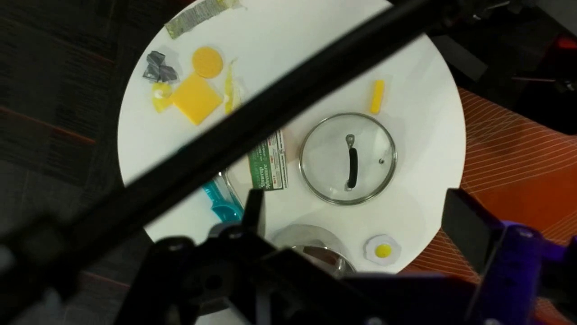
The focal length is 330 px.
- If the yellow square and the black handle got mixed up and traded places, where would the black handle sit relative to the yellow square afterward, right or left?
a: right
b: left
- b: left
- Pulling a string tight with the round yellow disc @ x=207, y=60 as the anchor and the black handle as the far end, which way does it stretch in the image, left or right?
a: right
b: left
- a: right
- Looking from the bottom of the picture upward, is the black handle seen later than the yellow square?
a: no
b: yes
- a: no
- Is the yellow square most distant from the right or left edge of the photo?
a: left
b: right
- b: right
